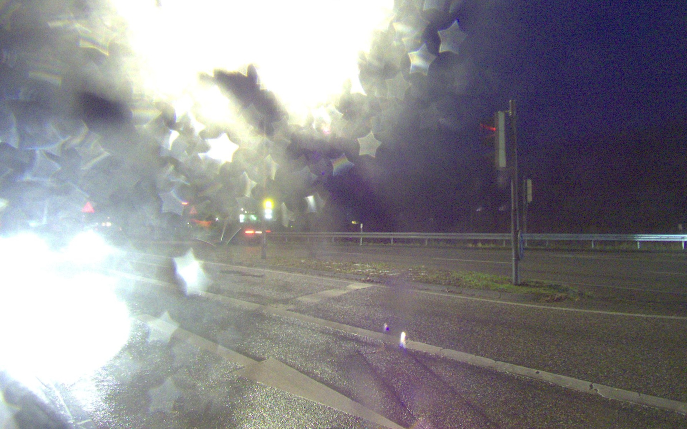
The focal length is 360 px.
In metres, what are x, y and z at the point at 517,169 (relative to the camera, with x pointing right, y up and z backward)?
(3.58, 0.84, -7.11)

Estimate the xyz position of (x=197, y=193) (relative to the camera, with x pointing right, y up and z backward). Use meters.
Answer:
(-12.77, 1.75, -32.39)

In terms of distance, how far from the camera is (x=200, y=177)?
3235 centimetres

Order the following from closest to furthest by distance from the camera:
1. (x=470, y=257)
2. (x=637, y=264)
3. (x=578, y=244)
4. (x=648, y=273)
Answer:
(x=648, y=273) → (x=637, y=264) → (x=470, y=257) → (x=578, y=244)

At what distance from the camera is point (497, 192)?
64.1m

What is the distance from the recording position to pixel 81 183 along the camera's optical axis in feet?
83.9

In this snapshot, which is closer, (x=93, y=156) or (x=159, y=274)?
(x=159, y=274)

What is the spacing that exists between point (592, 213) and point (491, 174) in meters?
18.2

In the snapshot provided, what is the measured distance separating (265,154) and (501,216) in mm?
19640

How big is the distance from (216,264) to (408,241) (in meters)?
14.4

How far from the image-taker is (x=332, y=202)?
54711mm

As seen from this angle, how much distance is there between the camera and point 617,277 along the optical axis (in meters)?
8.27

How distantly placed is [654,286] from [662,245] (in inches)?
532

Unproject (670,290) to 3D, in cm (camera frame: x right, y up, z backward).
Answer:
(625, -140, -671)

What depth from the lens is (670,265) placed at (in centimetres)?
1011

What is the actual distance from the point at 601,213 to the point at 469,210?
941cm

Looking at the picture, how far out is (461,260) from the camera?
12254 millimetres

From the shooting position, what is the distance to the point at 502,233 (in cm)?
2148

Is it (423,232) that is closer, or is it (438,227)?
(423,232)

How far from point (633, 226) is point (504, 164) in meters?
17.9

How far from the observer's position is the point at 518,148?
708cm

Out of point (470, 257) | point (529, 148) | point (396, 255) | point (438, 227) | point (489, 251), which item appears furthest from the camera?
point (438, 227)

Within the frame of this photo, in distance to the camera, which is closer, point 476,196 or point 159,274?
point 159,274
